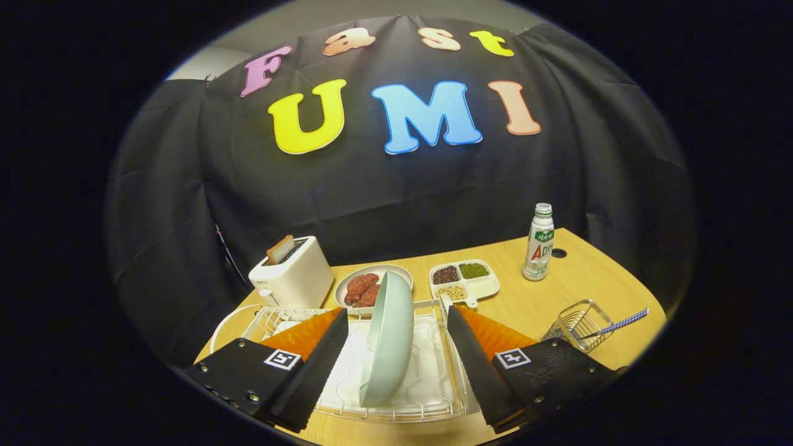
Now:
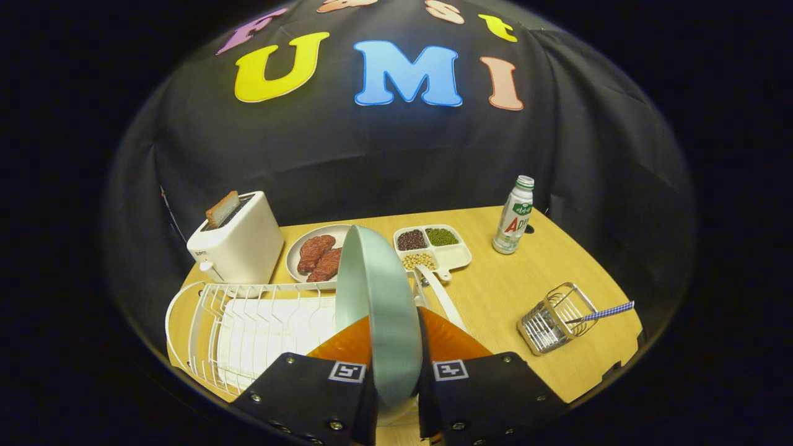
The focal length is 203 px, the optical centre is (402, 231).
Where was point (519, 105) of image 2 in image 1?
[536, 127]
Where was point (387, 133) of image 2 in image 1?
[419, 178]
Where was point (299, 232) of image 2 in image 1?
[347, 271]
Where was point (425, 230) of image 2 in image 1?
[458, 266]
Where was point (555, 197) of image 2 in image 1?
[591, 216]
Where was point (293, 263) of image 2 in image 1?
[341, 296]
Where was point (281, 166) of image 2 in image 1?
[329, 213]
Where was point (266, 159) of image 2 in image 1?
[314, 206]
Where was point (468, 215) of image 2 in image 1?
[501, 248]
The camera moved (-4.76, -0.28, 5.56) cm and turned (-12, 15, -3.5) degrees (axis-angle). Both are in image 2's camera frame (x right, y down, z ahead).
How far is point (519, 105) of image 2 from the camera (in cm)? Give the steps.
In image 1: (536, 127)
Lens distortion: too large to triangulate
Estimated depth ≈ 54.6 cm
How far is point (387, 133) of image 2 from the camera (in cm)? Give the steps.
In image 1: (419, 178)
Lens distortion: too large to triangulate
Estimated depth ≈ 54.0 cm
